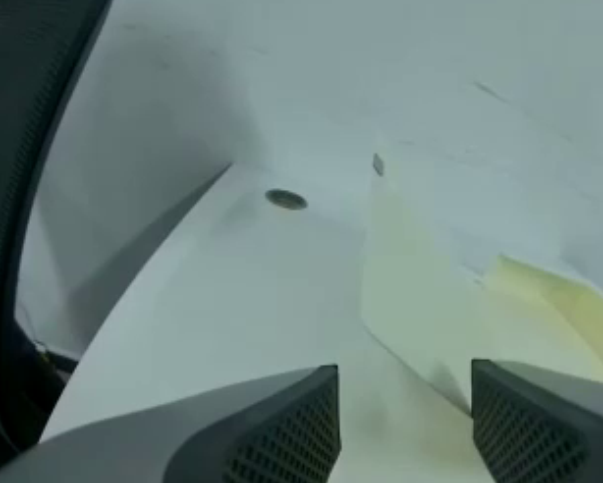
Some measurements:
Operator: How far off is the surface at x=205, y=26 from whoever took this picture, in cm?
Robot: Roughly 46.3cm
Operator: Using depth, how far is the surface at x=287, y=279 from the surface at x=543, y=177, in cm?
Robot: Roughly 65.9cm
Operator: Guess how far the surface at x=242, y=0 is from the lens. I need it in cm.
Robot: Roughly 43.9cm
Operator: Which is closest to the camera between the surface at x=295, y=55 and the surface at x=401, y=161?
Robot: The surface at x=295, y=55
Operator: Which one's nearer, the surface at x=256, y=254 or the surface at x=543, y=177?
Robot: The surface at x=256, y=254
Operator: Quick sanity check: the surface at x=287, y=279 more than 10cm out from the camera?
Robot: Yes
